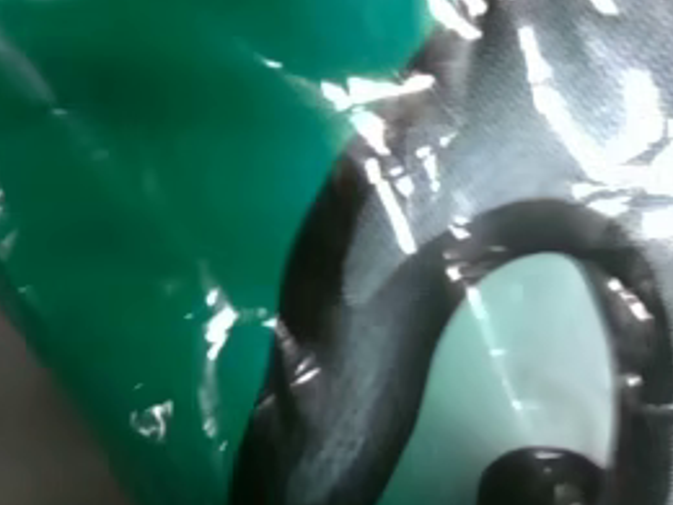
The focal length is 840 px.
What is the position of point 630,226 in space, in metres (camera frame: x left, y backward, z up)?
(-0.031, -0.086, 0.003)

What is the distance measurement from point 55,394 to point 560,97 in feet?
0.20

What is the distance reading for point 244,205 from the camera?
8.3 centimetres

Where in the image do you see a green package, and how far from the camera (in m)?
[104, 208], 0.084 m

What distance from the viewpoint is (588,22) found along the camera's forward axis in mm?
85

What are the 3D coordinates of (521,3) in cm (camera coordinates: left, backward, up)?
(-1.9, -8.4, 2.4)

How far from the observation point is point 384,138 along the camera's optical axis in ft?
0.27

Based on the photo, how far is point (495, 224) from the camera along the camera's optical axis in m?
0.08

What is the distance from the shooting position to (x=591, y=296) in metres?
0.08

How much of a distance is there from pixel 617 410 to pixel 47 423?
5.9 cm

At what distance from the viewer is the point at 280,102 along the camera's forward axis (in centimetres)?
8.3

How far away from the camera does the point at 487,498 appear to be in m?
0.08

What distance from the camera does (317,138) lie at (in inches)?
3.28

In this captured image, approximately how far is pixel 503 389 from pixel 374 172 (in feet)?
0.08
